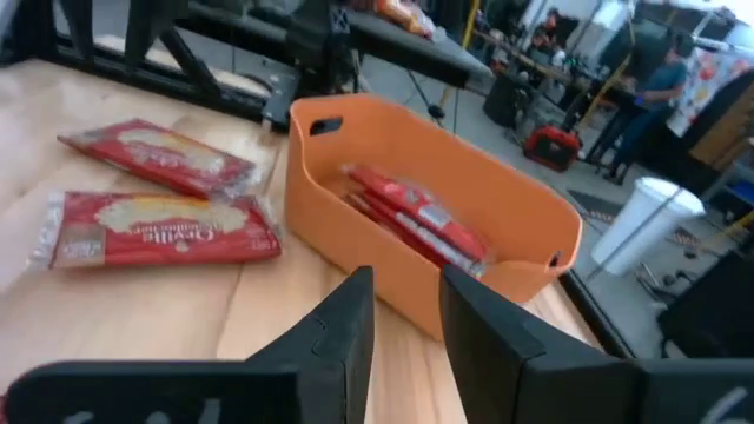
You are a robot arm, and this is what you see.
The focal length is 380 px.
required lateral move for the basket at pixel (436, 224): Right
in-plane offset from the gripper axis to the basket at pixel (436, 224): Right 4.9 centimeters, then down 8.6 centimeters
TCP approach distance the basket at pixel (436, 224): 25.1 centimeters
